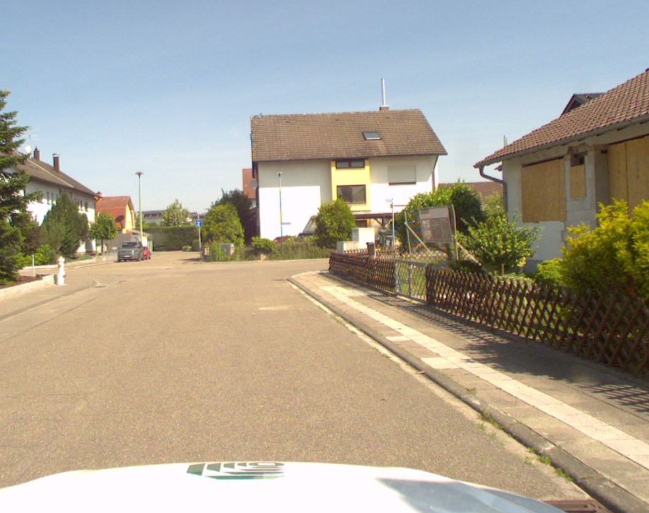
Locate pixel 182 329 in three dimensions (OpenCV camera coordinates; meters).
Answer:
(-2.33, 1.15, 9.38)

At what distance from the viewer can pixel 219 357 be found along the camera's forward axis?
23.6 feet

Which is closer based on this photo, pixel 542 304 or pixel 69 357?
pixel 69 357

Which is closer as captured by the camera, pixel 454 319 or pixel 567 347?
pixel 567 347

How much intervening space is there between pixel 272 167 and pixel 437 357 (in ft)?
120

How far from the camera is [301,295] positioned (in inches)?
582

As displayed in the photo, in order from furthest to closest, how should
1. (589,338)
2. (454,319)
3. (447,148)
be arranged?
(447,148) → (454,319) → (589,338)

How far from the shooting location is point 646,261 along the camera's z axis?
6.17 metres

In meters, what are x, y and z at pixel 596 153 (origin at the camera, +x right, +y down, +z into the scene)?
(6.11, -2.40, 15.02)

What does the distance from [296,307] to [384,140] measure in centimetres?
3360

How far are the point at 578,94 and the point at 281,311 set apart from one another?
136 feet

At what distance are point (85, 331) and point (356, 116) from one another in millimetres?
40564

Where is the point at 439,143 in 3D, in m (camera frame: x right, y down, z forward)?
(7.68, -8.02, 44.23)

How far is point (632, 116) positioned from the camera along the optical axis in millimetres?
12535

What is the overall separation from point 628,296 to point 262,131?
40.8 meters

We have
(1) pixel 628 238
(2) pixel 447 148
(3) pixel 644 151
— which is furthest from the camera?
(2) pixel 447 148

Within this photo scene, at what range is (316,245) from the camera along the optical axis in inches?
1429

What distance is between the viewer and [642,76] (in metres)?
19.7

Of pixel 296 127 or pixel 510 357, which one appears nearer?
pixel 510 357

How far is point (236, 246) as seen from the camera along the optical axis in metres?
37.1

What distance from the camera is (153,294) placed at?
50.3 feet

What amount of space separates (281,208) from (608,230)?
36988 mm

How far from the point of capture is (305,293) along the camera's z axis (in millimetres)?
15452
